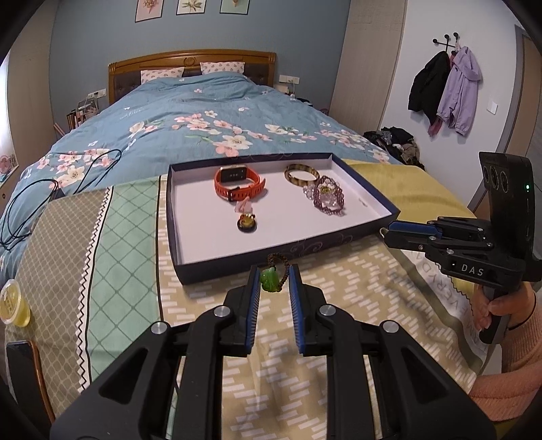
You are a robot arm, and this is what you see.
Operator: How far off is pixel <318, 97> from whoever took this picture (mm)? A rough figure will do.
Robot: 2333mm or so.
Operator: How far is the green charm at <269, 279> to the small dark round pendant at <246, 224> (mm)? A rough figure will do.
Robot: approx 126mm
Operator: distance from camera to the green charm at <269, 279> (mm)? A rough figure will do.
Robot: Roughly 117mm from the viewpoint.
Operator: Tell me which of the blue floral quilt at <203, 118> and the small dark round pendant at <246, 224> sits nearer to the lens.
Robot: The small dark round pendant is closer to the camera.
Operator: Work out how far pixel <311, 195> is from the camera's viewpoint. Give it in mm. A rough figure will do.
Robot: I'd estimate 308mm.
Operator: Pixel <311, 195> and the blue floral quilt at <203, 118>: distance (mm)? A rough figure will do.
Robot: They're about 640mm apart.
